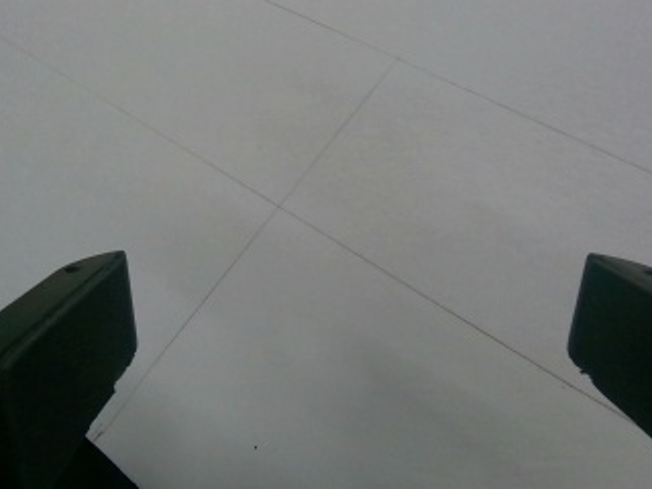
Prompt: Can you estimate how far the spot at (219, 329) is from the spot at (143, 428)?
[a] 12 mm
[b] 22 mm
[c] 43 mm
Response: c

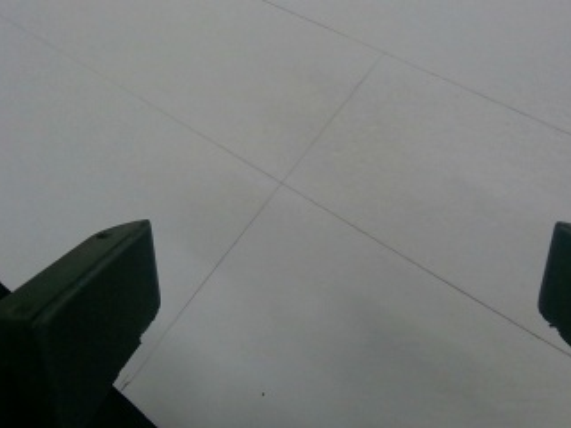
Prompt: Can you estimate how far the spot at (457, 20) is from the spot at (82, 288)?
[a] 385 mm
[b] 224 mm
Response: b

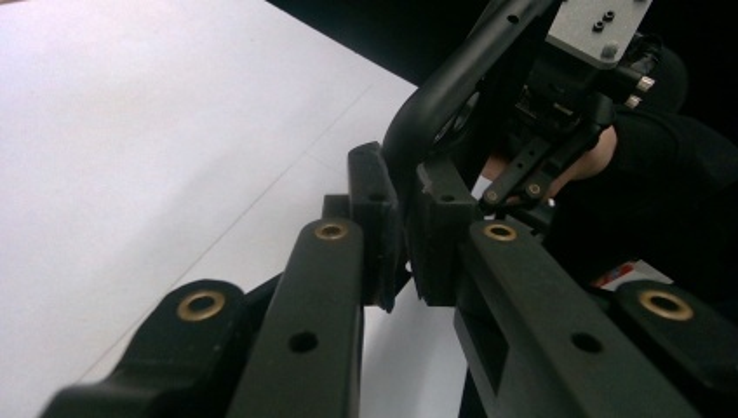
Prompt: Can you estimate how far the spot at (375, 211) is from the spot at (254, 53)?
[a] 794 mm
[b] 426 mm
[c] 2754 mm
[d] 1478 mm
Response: b

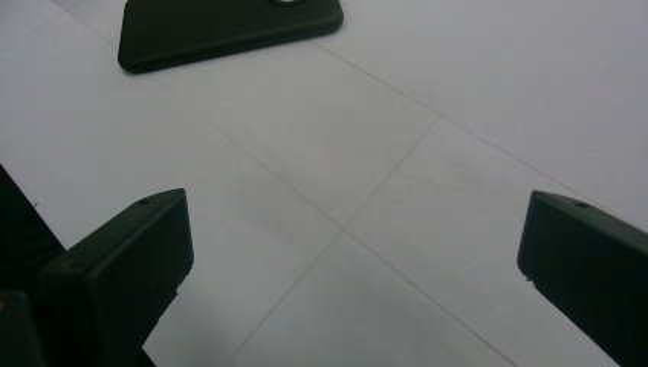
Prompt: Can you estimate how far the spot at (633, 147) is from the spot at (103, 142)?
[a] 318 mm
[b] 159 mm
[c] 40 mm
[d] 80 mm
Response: a

